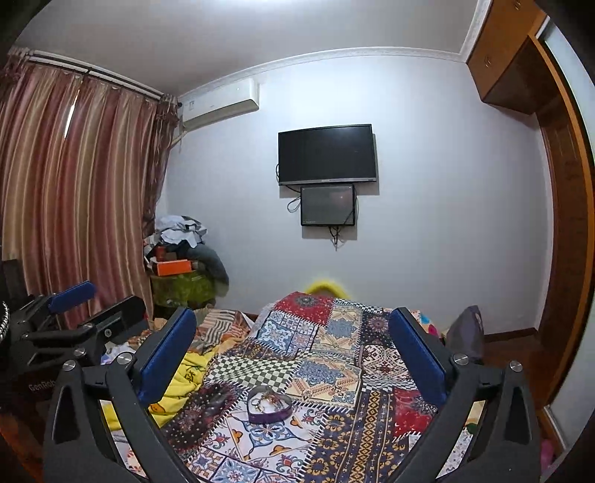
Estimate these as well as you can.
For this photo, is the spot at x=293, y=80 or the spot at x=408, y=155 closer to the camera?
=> the spot at x=408, y=155
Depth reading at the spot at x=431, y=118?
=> 1.32 m
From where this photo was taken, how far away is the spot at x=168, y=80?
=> 1.69 m
